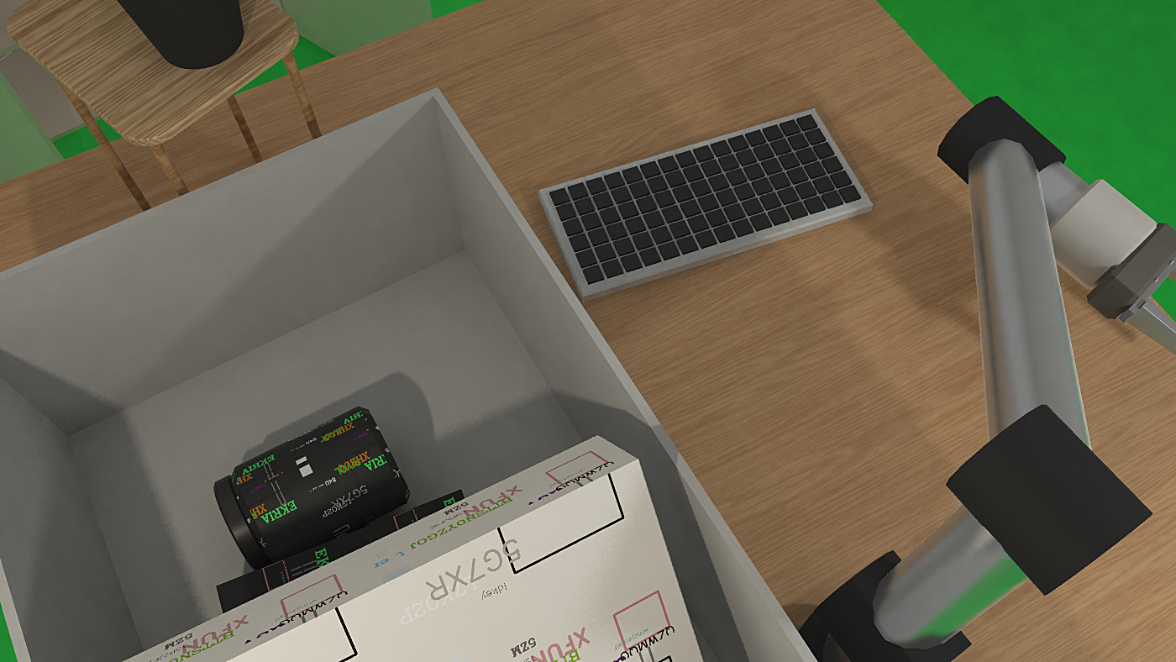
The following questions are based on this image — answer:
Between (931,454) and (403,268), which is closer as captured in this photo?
(931,454)

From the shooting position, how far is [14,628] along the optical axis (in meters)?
0.60

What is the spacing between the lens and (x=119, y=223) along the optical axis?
742mm

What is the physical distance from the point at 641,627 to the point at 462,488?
0.935ft

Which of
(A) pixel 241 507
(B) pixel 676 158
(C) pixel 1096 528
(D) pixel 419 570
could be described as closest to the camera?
(C) pixel 1096 528

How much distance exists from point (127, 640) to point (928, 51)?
187.8 centimetres

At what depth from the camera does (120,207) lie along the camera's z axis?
1.02 m

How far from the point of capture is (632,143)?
105.4cm

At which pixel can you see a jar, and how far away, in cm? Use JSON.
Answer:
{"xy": [311, 489], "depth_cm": 78.3}

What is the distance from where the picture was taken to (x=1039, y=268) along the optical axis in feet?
2.26

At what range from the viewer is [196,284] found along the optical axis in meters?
0.83

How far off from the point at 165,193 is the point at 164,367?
0.22 m

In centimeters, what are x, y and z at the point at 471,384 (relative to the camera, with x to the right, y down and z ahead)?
(-10.4, 4.8, 91.9)

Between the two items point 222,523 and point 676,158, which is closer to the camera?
point 222,523

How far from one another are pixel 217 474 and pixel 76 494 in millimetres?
109

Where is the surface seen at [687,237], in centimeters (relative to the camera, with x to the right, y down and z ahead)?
(9.4, -8.9, 97.7)

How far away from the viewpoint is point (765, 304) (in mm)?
960

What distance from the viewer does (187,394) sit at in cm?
91.6
